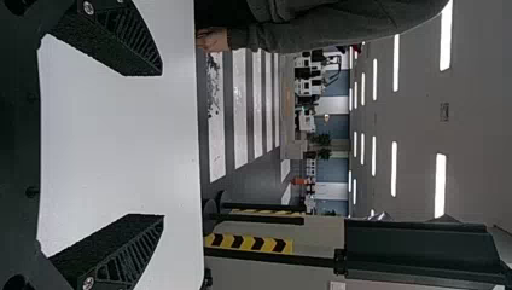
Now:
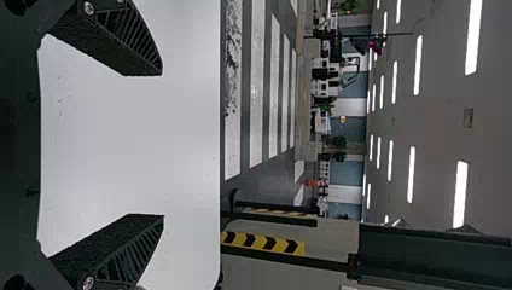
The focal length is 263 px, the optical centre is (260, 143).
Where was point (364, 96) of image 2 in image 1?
[346, 93]
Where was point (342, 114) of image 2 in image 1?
[325, 112]
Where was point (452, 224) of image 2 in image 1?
[433, 214]
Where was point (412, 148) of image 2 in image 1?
[394, 142]
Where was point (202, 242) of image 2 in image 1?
[184, 245]
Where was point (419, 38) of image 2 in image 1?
[396, 36]
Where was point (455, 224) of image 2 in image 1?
[436, 214]
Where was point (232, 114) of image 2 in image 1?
[215, 115]
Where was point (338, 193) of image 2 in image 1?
[325, 191]
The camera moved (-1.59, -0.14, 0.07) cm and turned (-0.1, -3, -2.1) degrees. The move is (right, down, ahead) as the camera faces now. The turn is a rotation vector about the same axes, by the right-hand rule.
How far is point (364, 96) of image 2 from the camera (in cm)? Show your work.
Same point in image 1: (346, 93)
Lens distortion: small
With the camera's turn undone = (346, 93) rotated by (0.1, 3, 2.1) degrees = (363, 95)
Parallax in x = 363 - 364 = -1 px, too small to triangulate
Depth by eye ≈ 1143.4 cm
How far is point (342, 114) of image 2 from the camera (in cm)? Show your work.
Same point in image 1: (325, 112)
Lens distortion: small
With the camera's turn undone = (325, 112) rotated by (0.1, 3, 2.1) degrees = (341, 114)
Parallax in x = 341 - 342 = -1 px, too small to triangulate
Depth by eye ≈ 1175.2 cm
